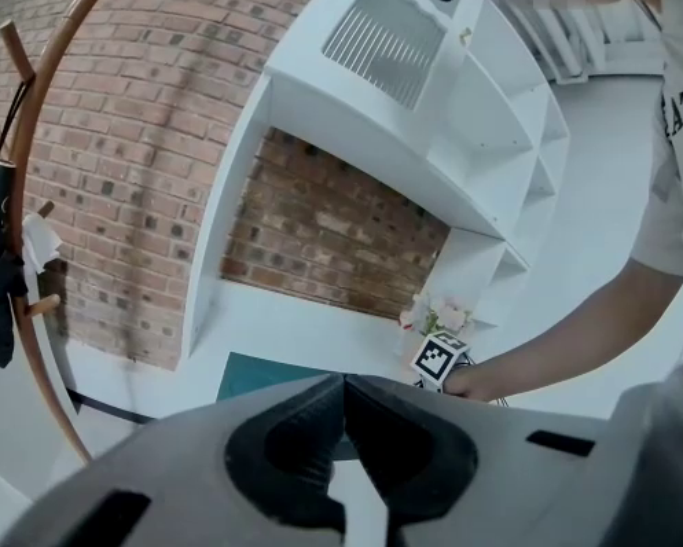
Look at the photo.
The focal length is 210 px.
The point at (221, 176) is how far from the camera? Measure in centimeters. 25.5 centimeters, roughly.
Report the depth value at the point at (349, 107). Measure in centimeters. About 26.2 centimeters from the camera.
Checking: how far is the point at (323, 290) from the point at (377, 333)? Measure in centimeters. approx 24.6 centimeters
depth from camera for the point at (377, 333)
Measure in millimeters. 725 millimeters, roughly.
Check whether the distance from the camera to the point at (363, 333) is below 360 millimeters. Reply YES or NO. NO
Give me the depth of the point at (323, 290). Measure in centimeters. Somewhere near 72.7 centimeters.
